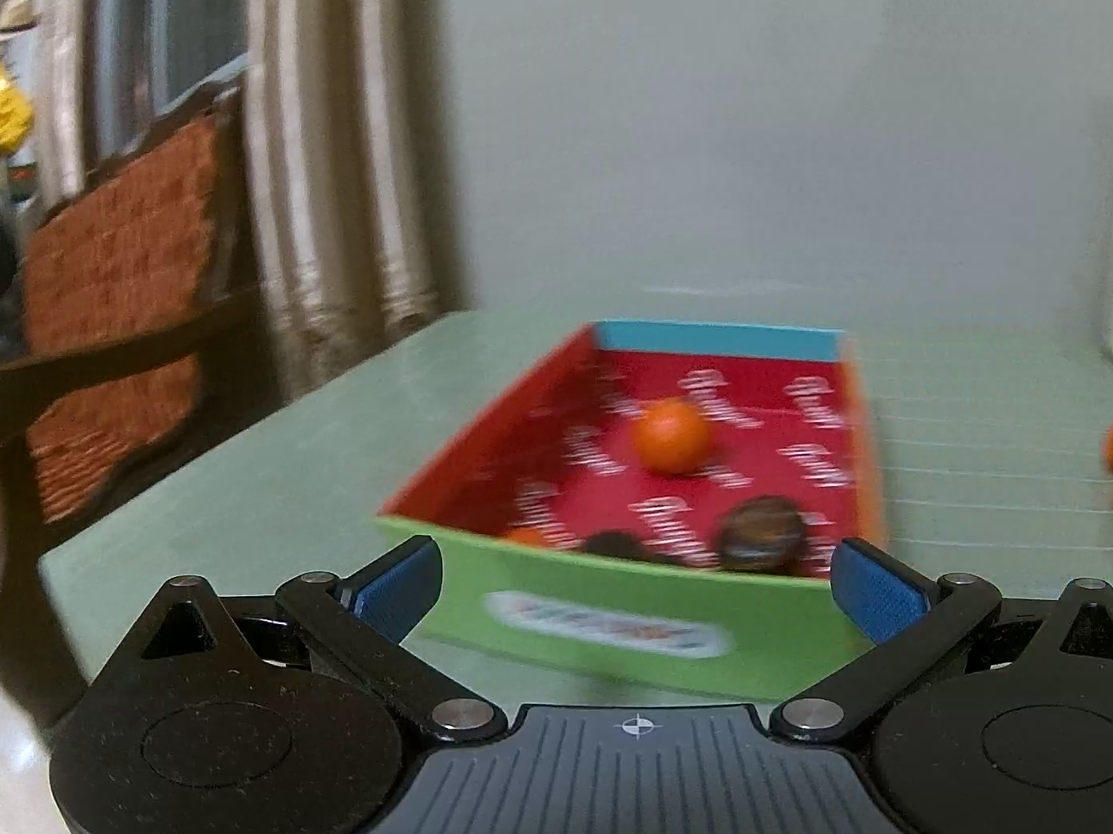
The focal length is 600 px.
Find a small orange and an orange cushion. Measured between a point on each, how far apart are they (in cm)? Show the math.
Small orange: pixel (671, 436), depth ≈ 30.1 cm
Orange cushion: pixel (157, 230), depth ≈ 69.4 cm
Gap in the image plane ≈ 82.8 cm
Depth gap = 69.4 − 30.1 = 39.3 cm
Total distance = √(gap in the image plane² + depth gap²) = √(82.8² + 39.3²) = 91.7 cm
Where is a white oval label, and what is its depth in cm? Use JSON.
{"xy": [525, 612], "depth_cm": 18.5}
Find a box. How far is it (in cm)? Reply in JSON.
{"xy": [548, 457], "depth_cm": 33.0}
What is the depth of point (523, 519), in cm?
28.4
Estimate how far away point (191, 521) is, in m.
0.282
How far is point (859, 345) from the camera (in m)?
0.494
